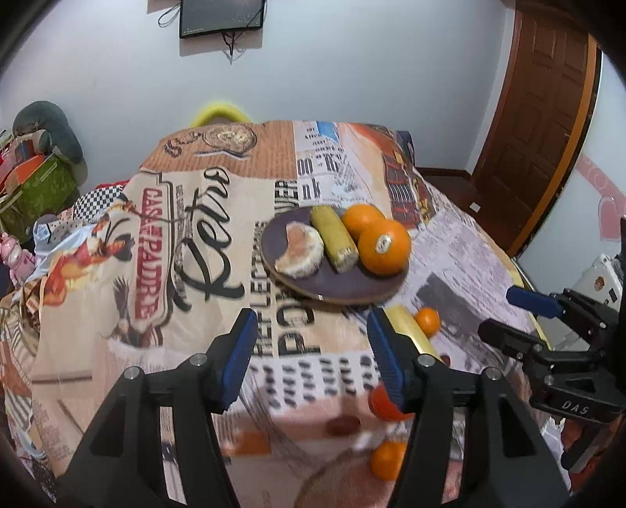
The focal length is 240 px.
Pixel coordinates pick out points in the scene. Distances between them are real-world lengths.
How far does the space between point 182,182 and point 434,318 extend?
1.457 ft

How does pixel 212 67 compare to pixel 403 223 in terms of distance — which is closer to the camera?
pixel 403 223

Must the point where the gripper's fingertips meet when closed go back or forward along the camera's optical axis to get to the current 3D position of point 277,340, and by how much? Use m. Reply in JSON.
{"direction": "forward", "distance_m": 0.095}

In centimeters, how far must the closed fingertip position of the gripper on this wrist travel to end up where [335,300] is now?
10.8

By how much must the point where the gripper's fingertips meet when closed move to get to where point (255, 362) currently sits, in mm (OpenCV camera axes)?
(-55, 70, 76)

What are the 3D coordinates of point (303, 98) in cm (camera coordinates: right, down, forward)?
(-5.4, -83.7, 112.0)

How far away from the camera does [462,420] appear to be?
16.3 centimetres

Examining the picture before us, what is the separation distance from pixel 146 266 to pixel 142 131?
1174mm

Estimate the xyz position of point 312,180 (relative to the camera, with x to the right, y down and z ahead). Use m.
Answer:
(-0.003, -0.135, 0.441)

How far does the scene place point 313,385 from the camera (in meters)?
0.195

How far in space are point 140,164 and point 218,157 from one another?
107.0 centimetres

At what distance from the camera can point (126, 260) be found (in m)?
0.242

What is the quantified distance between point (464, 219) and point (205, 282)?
18.09 inches

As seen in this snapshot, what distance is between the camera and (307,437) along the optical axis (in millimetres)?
157

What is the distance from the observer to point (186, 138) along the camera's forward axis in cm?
43.5

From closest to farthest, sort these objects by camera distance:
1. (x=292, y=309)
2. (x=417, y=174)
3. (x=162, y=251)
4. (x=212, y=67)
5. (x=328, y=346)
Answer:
(x=328, y=346) → (x=292, y=309) → (x=162, y=251) → (x=417, y=174) → (x=212, y=67)

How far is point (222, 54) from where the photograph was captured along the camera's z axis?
807 mm

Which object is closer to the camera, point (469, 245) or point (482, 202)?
point (469, 245)

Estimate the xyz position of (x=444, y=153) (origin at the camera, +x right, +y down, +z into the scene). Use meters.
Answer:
(1.089, -0.823, 1.677)

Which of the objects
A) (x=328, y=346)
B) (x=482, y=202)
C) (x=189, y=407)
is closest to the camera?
(x=189, y=407)

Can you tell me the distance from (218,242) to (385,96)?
4.682 ft

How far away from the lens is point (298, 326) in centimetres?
23.9

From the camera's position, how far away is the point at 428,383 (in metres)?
0.062

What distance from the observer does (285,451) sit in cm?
14.6

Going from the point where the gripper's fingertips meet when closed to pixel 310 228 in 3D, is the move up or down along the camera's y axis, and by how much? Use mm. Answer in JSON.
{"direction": "up", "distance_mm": 65}

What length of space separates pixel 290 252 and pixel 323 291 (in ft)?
0.215

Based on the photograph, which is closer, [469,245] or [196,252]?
[196,252]
